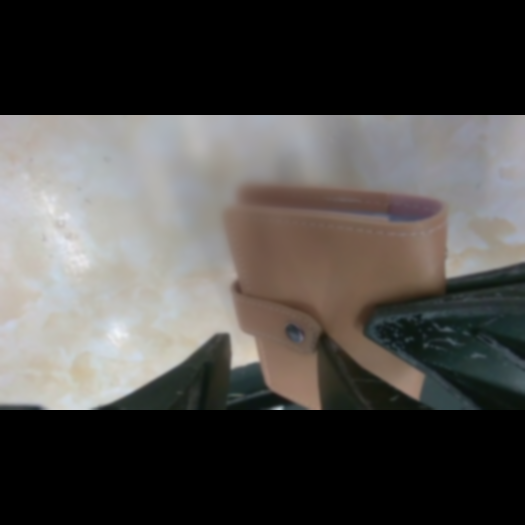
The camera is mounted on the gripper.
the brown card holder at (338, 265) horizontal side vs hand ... Right.
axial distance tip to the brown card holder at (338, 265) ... 0.6 cm.
